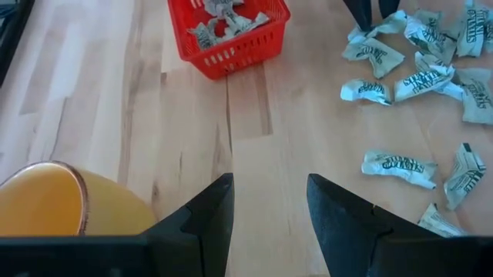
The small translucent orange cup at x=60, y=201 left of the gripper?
yes

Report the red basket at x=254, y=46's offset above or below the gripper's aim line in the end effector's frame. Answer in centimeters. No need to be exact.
6 up

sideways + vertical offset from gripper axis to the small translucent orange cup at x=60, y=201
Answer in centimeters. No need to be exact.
16 left and 6 down

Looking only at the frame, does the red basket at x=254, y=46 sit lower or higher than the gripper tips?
higher

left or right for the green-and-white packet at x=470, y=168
right

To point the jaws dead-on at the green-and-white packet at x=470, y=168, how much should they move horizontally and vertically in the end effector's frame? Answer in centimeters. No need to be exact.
16 right and 3 down

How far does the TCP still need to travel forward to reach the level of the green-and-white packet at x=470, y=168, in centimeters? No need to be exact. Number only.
7

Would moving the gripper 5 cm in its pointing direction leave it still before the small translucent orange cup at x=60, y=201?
yes

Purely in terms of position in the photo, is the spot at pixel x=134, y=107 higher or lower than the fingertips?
higher

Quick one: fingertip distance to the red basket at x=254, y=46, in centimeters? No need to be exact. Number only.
19

